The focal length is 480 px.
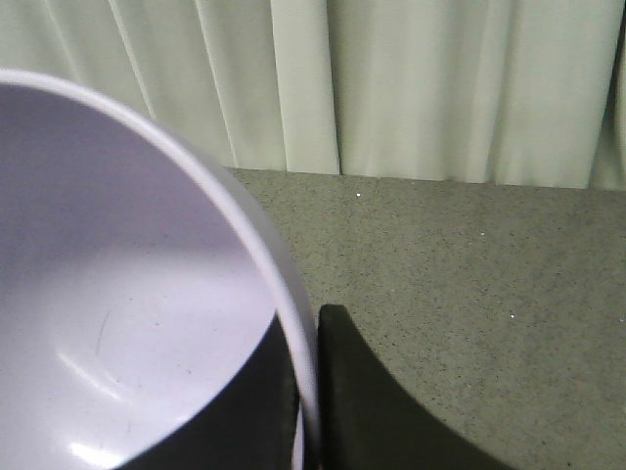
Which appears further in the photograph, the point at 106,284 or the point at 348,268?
the point at 348,268

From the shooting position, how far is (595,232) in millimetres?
683

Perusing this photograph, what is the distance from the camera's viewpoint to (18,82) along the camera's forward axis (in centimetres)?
11.0

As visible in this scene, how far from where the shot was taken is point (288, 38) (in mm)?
688

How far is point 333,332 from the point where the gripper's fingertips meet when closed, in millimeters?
22

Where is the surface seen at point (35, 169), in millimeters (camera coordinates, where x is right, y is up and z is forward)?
(-80, 14, 143)

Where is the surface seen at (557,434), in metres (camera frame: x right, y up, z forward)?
(0.247, -0.216, 0.493)

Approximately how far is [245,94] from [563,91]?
462 mm

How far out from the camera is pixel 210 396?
6.21 inches

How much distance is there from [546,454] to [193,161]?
519mm

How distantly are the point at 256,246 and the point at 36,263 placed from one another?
10.6 centimetres

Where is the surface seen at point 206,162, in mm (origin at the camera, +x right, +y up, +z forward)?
(-22, 12, 101)

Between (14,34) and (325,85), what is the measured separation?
515 mm

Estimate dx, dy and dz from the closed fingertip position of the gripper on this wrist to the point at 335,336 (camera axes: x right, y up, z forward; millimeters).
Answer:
(5, 6, -21)

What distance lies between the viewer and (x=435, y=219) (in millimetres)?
735

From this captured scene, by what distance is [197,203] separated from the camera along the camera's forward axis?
0.14m

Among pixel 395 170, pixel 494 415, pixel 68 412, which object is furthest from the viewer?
pixel 395 170

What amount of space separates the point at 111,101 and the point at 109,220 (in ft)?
0.21

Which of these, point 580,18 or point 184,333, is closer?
point 184,333

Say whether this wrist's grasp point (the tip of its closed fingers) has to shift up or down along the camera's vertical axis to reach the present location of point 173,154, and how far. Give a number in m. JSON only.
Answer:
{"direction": "up", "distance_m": 0.043}

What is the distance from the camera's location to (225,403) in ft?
0.24

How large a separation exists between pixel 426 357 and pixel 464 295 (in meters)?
0.11

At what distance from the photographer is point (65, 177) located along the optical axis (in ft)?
0.48

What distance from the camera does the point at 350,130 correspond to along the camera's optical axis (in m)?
0.80

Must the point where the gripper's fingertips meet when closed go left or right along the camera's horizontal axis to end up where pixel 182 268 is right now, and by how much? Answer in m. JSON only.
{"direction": "left", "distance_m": 0.042}

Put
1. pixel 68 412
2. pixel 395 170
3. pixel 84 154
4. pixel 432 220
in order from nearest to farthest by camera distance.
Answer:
pixel 84 154
pixel 68 412
pixel 432 220
pixel 395 170

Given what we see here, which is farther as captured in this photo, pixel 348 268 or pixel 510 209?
pixel 510 209
